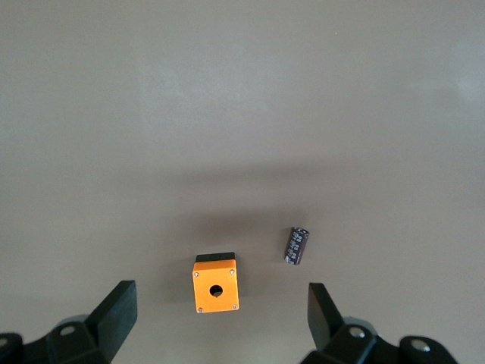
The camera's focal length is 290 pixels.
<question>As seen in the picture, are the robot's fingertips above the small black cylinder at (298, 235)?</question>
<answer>no</answer>
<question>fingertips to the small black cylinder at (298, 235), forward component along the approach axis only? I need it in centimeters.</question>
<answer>35</answer>
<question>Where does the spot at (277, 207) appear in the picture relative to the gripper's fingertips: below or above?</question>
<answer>above</answer>
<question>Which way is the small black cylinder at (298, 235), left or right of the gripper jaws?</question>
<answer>right</answer>
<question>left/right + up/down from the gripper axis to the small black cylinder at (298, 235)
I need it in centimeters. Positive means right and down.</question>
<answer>[11, 7]</answer>
